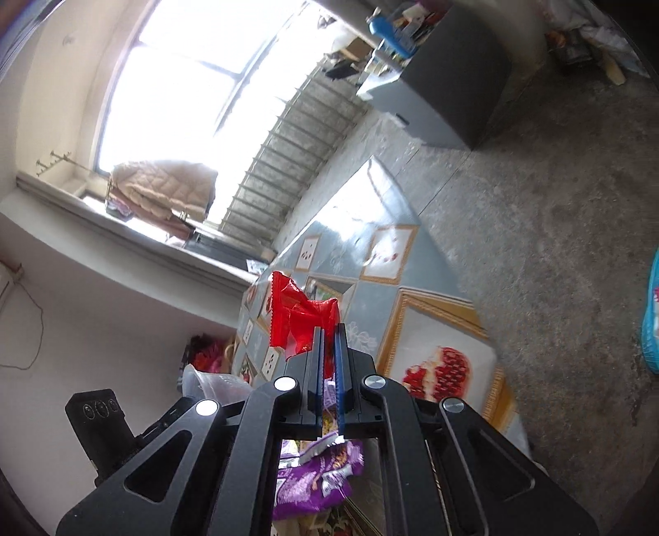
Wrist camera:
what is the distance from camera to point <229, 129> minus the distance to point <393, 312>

~1.64 meters

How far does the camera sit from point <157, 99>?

~1.54 meters

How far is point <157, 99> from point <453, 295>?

~2.71 meters

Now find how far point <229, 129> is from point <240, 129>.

~0.11 meters

